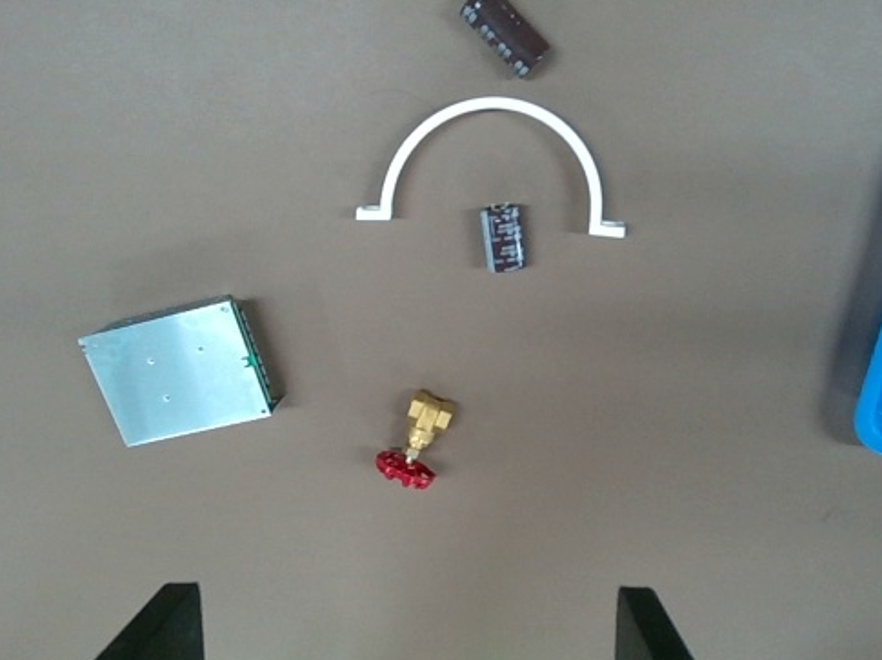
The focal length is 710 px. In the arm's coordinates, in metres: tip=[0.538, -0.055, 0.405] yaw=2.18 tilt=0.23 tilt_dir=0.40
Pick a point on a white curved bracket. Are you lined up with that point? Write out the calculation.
White curved bracket: at (490, 104)
Spot straight below the gripper: (464, 277)
Gap right in the image ≈ 0.020 m
Gap up in the image ≈ 0.127 m
Image right, in the arm's axes = (cos(yaw), sin(yaw)) = (cos(2.18), sin(2.18)) = (-0.572, 0.820)
Image up, in the arm's axes = (-sin(yaw), cos(yaw)) = (-0.820, -0.572)
Move = gap right × image right + gap up × image up = 0.020 × (-0.572, 0.820) + 0.127 × (-0.820, -0.572) = (-0.116, -0.056) m
Goal = tip + move = (0.538, -0.055) + (-0.116, -0.056) = (0.422, -0.111) m
Distance to move = √((-0.116)² + (-0.056)²) = 0.129 m
Lined up (within 0.02 m)? 0.129 ≥ 0.02, so no
